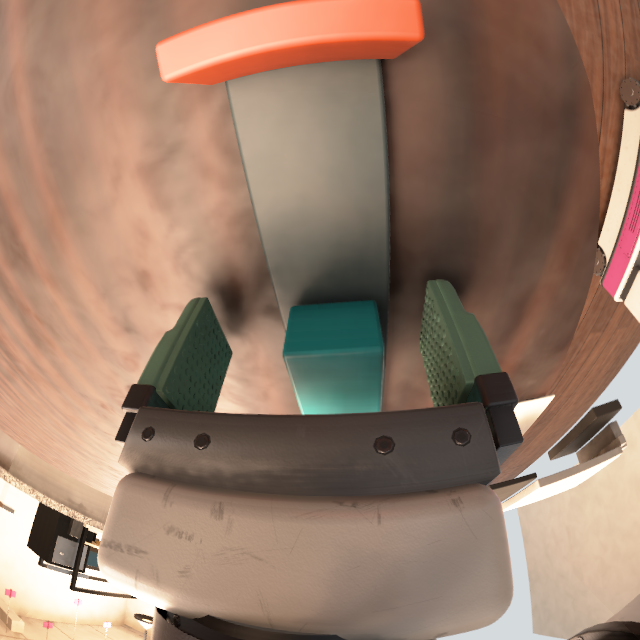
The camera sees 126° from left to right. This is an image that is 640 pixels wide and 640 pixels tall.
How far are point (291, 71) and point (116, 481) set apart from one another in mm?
840

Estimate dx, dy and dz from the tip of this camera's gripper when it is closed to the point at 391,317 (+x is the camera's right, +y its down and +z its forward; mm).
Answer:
(36, -2, 10)

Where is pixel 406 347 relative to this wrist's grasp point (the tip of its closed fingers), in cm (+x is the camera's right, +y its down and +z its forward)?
(4.9, 1.5, 2.4)

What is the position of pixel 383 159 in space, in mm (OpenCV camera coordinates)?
(21, -53, 85)

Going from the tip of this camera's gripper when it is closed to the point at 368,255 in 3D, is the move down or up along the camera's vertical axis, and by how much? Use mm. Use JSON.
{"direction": "up", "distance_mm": 25}

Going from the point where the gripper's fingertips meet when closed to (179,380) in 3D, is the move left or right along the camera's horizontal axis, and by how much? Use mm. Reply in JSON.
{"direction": "left", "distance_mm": 51}

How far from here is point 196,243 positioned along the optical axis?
0.117 m

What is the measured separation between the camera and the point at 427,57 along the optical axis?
2.55 inches

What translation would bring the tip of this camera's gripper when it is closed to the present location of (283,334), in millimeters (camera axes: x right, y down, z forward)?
(-18, 7, 21)

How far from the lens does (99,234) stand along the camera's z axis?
112mm

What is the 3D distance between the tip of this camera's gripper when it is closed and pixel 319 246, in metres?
0.036

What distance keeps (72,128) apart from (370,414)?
0.528 ft

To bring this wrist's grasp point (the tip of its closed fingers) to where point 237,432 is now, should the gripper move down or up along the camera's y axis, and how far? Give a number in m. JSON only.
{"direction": "down", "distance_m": 0.027}

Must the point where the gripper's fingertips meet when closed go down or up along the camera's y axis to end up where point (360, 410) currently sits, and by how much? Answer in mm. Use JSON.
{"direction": "down", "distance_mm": 42}

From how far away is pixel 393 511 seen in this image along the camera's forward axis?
4.7 cm

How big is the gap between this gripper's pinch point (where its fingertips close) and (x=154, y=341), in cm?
10.7

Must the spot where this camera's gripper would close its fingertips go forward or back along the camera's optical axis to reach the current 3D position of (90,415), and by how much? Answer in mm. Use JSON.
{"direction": "forward", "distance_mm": 127}

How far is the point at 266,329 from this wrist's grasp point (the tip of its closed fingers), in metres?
0.033

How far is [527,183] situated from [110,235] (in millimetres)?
190

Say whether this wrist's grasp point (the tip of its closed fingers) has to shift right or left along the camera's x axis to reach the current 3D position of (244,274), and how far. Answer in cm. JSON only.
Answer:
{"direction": "left", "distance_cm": 3.3}
